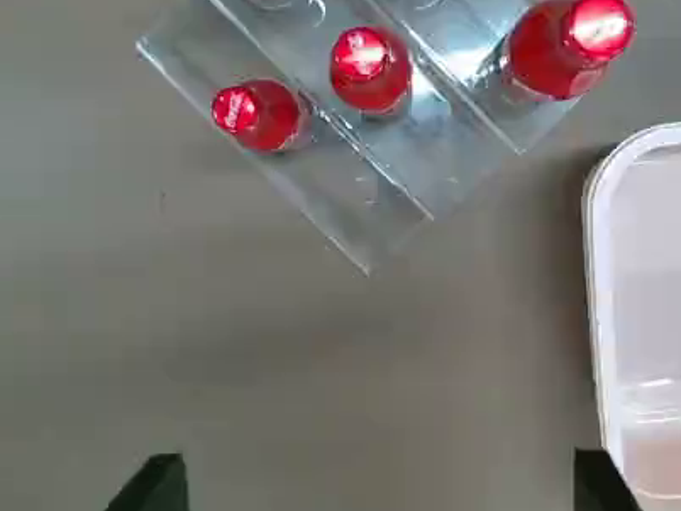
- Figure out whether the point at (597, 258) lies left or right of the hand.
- With the gripper as reference, the point at (597, 258) sits to the right.
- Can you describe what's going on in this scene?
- A camera looks down at a plain grey surface, with two dark gripper tips showing along the bottom edge. A clear plastic holder with three red-topped bottles sits near the top, and a white container is partly visible on the right. Nothing is being held by the gripper.
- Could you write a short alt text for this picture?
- Three small red-capped bottles in a clear plastic rack on a grey surface, with part of a white container at the right.
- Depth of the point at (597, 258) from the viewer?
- In camera coordinates, the point at (597, 258) has a depth of 471 millimeters.
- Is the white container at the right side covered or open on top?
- Open on top
